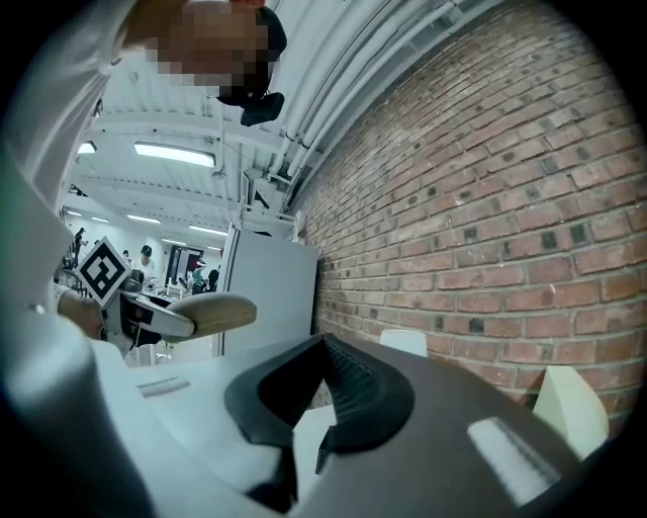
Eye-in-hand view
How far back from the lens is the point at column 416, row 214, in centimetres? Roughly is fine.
I'd estimate 49 cm.
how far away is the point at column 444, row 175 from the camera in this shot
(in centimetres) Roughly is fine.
Roughly 39 cm.
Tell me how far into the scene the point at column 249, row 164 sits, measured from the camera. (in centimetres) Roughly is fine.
It's about 202 cm away.
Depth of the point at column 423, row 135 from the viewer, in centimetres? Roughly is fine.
It's roughly 46 cm from the lens.
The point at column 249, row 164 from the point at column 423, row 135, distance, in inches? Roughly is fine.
Around 94 in, point to point.
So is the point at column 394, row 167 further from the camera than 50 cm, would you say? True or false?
True
